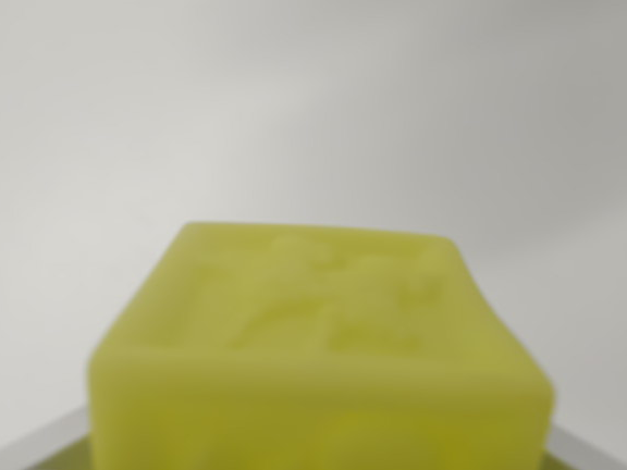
1. What's the straight distance from the spot at pixel <7, 424> over to the spot at pixel <525, 221> in mm?
About 414 mm
2. Which is at less depth: the spot at pixel <462, 122> or the spot at pixel <7, 424>?
The spot at pixel <462, 122>
3. Quick check: how far is the spot at pixel <15, 225> from the spot at pixel <462, 122> in mm?
About 304 mm
4. Find the depth of the spot at pixel <566, 169>. Answer in mm.
About 360 mm
5. How far does the spot at pixel <525, 221> lie from the point of view of this shot in mm?
About 371 mm
6. Tell me the distance between the spot at pixel <484, 261> and the spot at pixel <543, 112>. Answer in mm.
About 105 mm
